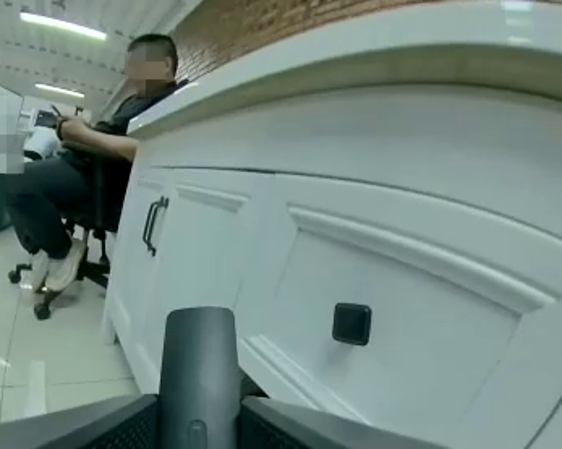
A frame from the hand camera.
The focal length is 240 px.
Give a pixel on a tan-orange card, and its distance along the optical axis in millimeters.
Not in view
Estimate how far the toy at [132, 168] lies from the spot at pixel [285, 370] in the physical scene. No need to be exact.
Not in view
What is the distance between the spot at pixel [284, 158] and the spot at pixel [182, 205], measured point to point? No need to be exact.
Approx. 235 mm
